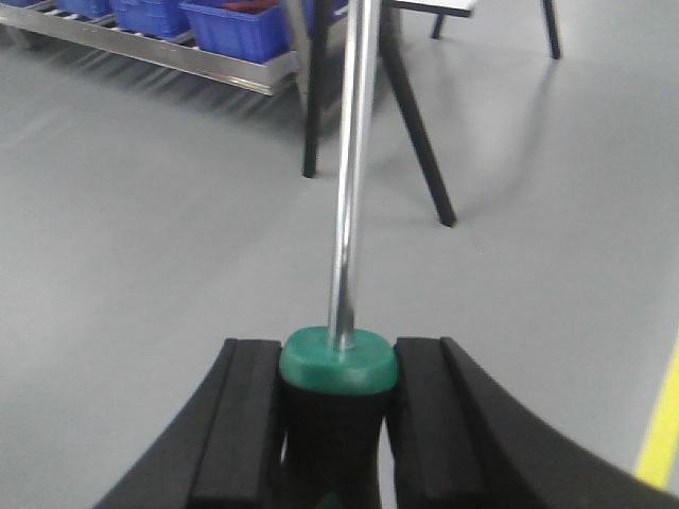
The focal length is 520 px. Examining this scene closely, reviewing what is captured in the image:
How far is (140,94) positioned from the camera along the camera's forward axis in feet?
7.826

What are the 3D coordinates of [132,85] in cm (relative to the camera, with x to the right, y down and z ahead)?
(-95.6, -69.6, 245.0)

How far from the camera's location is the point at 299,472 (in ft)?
0.375

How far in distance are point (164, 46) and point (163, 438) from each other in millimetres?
2047

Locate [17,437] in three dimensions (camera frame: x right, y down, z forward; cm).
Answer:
(-81.5, 51.3, 134.3)

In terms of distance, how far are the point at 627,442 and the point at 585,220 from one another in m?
0.642

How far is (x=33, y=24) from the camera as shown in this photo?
2329mm

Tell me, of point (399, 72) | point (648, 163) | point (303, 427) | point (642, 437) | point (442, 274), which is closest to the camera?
point (303, 427)

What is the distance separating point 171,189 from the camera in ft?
6.247

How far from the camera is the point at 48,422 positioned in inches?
53.46

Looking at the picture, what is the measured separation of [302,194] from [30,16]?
1.569m

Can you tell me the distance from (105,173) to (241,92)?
64.4 cm

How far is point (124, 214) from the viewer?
6.068 ft

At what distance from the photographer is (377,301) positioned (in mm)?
1442

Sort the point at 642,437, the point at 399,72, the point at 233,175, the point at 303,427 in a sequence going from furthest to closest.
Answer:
the point at 233,175 > the point at 399,72 > the point at 642,437 > the point at 303,427

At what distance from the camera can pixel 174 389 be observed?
1368mm

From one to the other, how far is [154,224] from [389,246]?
0.815 metres

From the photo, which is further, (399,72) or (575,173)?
(575,173)

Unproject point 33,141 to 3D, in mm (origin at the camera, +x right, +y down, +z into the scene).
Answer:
(-1296, -399, 2252)

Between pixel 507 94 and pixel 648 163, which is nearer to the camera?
pixel 648 163

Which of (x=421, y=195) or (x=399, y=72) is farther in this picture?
(x=421, y=195)

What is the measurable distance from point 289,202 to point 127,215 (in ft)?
1.885

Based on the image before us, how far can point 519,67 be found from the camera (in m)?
2.082
